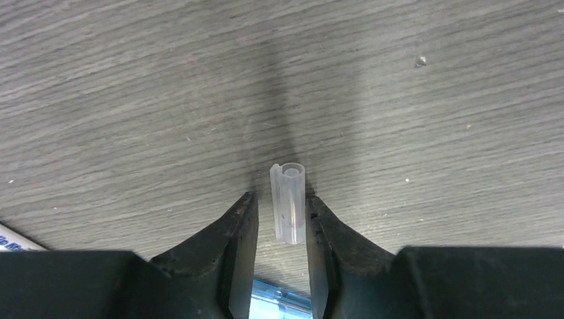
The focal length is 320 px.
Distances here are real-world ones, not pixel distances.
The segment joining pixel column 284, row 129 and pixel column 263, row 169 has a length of 0.022 m.
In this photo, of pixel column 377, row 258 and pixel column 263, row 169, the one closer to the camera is pixel column 377, row 258.
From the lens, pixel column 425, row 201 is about 0.146 m away.
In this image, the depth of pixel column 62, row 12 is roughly 0.110 m.
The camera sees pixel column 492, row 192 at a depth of 0.142 m.
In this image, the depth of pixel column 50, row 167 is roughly 0.146 m.
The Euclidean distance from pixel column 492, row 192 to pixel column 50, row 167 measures 0.200 m.
